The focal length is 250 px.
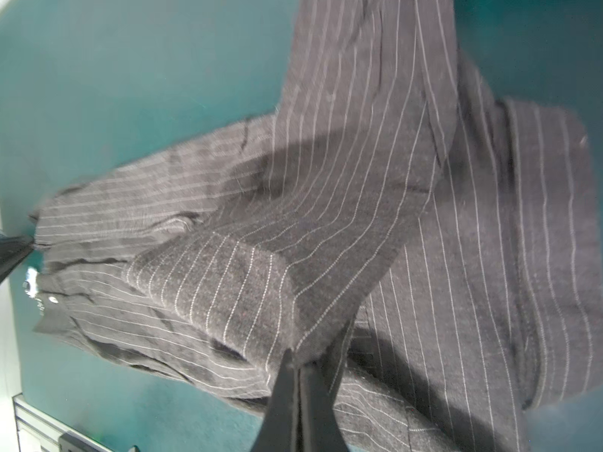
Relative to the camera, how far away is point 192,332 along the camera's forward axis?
0.281 m

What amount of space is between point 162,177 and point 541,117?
32.8 centimetres

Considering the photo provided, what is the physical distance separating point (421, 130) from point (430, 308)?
0.114 meters

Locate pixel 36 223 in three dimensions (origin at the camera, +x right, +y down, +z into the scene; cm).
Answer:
(-45.2, -0.4, 41.4)

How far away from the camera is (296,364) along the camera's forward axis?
8.3 centimetres

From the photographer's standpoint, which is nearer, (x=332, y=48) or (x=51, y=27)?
(x=332, y=48)

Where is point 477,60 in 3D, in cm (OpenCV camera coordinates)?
(11.2, -10.0, 16.4)

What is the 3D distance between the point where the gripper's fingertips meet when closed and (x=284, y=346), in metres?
0.017

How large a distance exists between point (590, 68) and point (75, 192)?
21.11 inches

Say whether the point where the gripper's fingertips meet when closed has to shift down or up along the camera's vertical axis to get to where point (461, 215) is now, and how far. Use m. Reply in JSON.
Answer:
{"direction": "up", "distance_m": 0.055}

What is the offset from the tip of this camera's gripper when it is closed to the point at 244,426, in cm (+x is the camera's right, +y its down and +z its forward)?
(-5.6, 15.1, 17.6)

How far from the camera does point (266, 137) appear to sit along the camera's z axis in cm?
22.3

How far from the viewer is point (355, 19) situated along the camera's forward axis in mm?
185

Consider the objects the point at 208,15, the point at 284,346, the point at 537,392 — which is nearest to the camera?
the point at 284,346

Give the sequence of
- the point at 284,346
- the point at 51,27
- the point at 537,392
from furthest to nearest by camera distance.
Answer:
the point at 51,27
the point at 537,392
the point at 284,346

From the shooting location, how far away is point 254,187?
23.3cm

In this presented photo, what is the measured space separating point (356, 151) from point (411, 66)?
2.41 inches

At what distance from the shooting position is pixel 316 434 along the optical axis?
6.0 centimetres

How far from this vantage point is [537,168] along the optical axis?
0.499 ft

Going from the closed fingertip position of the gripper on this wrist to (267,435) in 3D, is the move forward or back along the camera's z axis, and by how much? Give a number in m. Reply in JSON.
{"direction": "back", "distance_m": 0.035}

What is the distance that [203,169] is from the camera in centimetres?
25.8

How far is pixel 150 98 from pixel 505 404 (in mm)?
418

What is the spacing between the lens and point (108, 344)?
0.365m

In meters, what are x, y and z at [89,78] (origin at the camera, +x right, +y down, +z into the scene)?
(-0.300, -0.196, 0.343)

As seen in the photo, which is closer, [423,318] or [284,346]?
[284,346]

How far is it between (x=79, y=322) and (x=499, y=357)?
0.530 metres
